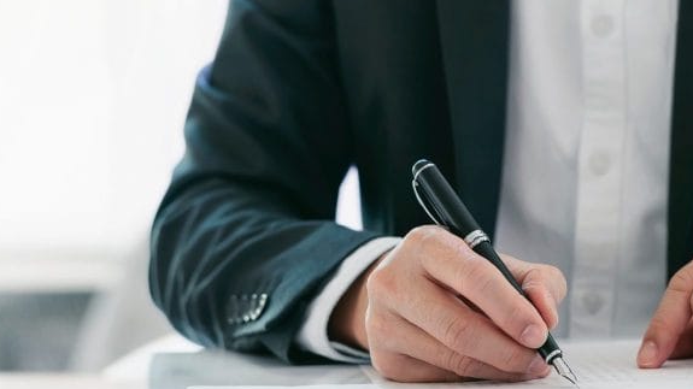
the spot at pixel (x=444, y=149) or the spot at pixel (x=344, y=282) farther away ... the spot at pixel (x=444, y=149)
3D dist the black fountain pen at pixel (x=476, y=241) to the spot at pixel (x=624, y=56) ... 1.1 feet
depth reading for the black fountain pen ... 3.2 feet
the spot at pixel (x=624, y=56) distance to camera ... 4.2 feet
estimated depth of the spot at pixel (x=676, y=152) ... 4.1 feet
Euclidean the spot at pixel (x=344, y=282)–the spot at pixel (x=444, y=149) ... 0.8 feet
